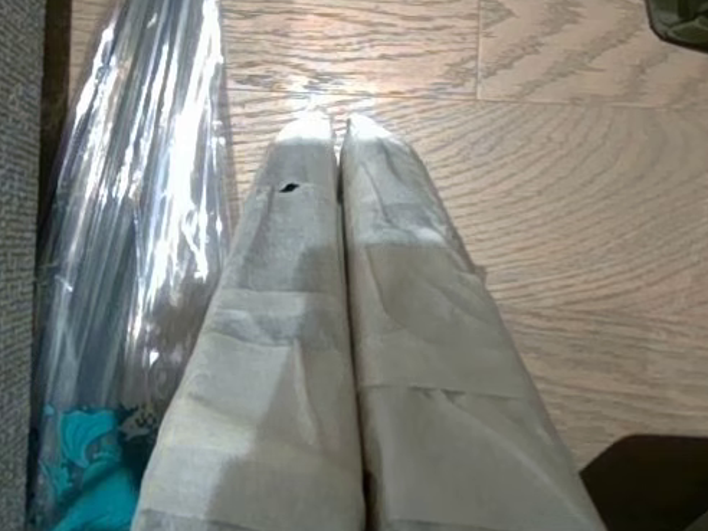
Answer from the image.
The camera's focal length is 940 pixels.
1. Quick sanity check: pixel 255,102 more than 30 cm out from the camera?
Yes.
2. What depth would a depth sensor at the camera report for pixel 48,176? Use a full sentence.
From where the picture was taken, pixel 48,176 is about 58.2 cm away.
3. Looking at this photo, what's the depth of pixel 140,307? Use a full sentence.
Looking through the camera, pixel 140,307 is about 54.2 cm away.
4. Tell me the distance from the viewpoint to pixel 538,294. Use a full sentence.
Looking through the camera, pixel 538,294 is about 63.4 cm away.
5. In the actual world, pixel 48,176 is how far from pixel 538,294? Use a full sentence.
Going straight from pixel 48,176 to pixel 538,294 covers 32.8 cm.
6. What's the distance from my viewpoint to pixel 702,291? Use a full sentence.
Looking through the camera, pixel 702,291 is about 64.4 cm away.
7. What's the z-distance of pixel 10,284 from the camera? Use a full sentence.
In this image, the depth of pixel 10,284 is roughly 42.8 cm.
